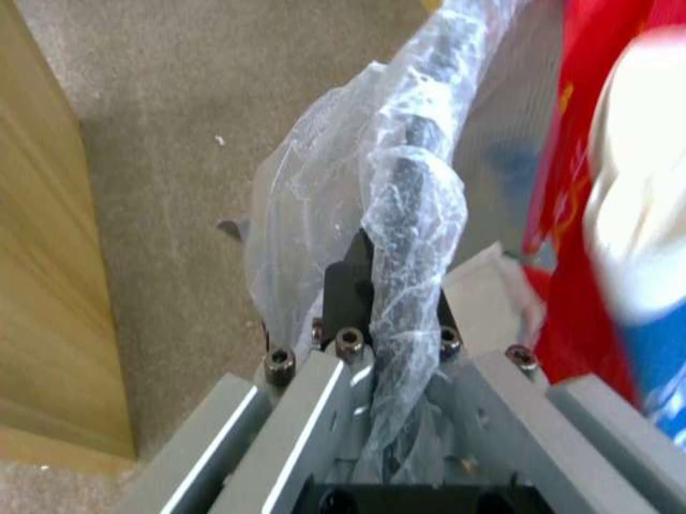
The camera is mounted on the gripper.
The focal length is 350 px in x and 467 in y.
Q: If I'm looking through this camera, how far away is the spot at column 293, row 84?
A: 57.2 centimetres
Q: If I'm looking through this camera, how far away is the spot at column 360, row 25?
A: 64.9 centimetres
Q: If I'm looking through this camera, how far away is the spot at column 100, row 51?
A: 54.0 centimetres
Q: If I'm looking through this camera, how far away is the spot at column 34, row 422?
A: 23.1 centimetres
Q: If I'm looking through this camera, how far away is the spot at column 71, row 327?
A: 31.1 centimetres
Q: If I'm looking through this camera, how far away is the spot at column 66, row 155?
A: 40.6 centimetres
